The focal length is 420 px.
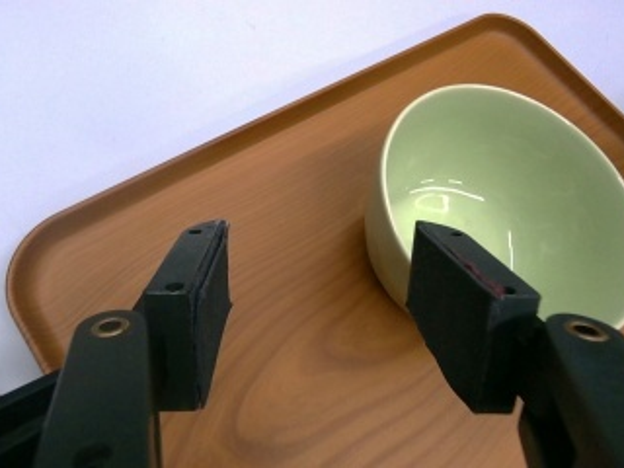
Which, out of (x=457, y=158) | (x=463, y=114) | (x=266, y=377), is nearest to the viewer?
(x=266, y=377)

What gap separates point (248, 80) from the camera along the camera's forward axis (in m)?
0.250

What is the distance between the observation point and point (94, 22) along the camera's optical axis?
0.770ft

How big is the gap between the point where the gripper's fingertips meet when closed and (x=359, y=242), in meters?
0.115

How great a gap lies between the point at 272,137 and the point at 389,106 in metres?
0.082

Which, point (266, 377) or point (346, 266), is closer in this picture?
point (266, 377)

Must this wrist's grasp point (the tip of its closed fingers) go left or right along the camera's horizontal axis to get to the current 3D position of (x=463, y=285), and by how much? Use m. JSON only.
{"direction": "right", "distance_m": 0.028}

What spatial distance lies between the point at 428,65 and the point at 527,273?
155 millimetres

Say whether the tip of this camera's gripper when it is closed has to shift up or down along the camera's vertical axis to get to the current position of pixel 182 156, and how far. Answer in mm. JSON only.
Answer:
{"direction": "up", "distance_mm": 46}

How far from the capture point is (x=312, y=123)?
0.812 feet

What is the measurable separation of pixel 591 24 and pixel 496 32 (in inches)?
4.40

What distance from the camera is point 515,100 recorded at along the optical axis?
20.9cm

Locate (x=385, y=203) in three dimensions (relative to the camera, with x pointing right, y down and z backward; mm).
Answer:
(28, -12, -168)

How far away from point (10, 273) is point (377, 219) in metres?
0.151

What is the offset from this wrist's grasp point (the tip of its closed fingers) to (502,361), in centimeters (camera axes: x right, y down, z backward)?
(3.3, 1.5, 3.7)

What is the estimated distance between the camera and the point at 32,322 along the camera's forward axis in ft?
0.536

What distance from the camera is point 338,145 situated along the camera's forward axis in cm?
24.7

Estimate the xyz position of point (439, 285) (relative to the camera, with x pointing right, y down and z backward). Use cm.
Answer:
(2.7, 1.1, -9.1)

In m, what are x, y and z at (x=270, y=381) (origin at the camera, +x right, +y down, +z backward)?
(-0.019, 0.065, -0.185)

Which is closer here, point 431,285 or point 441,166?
point 431,285

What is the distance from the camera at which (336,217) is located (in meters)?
0.228

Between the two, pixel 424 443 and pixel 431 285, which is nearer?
pixel 431 285

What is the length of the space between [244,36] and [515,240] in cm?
20.0

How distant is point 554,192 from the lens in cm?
22.3

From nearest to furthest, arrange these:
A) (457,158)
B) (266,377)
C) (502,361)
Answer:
(502,361) → (266,377) → (457,158)

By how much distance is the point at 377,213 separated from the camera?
178 millimetres

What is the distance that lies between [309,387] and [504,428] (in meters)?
0.098
